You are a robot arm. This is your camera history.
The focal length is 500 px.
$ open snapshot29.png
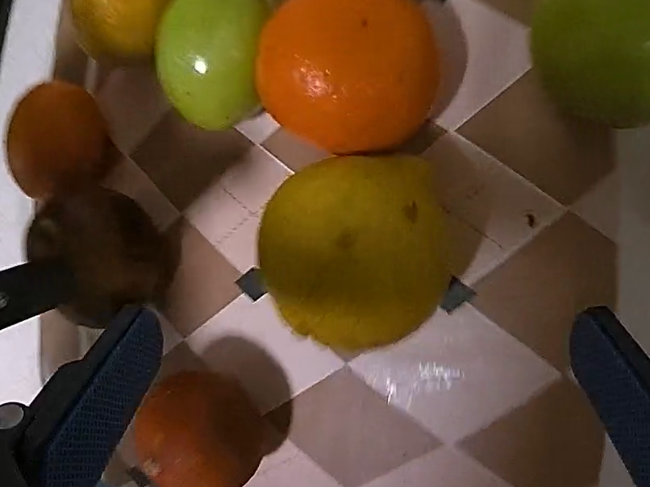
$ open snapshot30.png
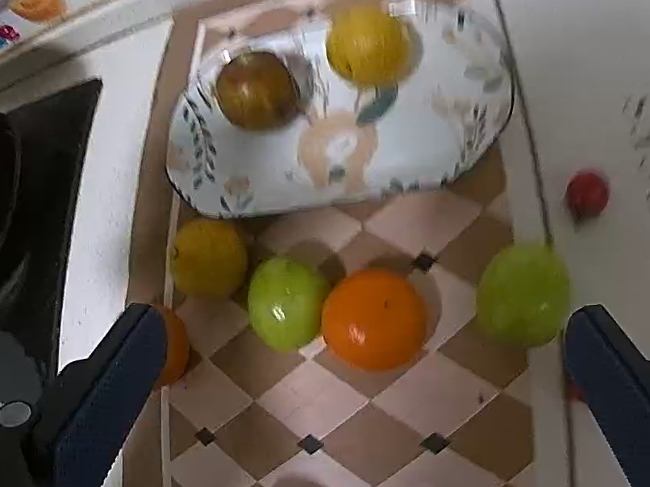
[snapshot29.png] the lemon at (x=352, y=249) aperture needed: 5.8 centimeters
